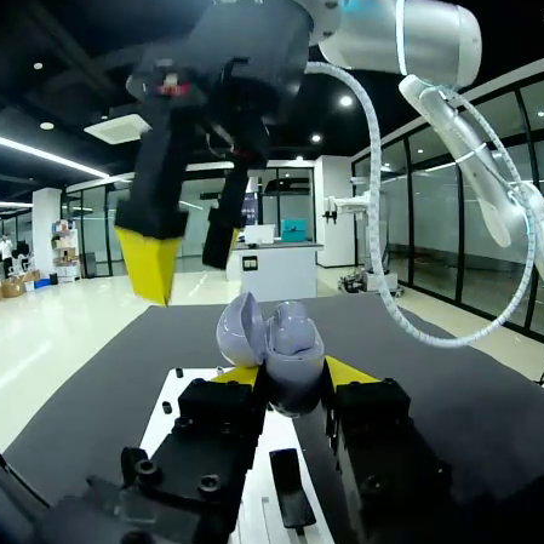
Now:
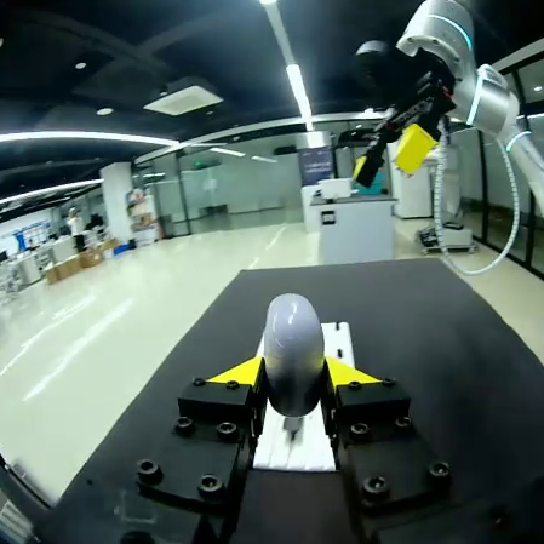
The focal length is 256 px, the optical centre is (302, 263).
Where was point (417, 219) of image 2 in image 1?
[340, 268]
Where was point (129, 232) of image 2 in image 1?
[51, 265]
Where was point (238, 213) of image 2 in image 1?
hidden
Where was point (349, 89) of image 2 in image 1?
[282, 135]
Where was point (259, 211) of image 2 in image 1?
[182, 257]
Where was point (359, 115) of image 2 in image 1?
[288, 163]
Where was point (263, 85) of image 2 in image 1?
hidden
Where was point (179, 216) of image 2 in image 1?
[102, 255]
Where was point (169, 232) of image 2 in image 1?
[90, 271]
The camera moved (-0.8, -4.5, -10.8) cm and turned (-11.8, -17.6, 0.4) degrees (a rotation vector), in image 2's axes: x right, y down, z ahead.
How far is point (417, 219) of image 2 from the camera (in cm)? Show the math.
Match in image 1: (340, 268)
Lens distortion: too large to triangulate
Depth ≈ 437.9 cm
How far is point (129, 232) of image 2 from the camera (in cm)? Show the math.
Match in image 1: (51, 265)
Lens distortion: too large to triangulate
Depth ≈ 495.7 cm
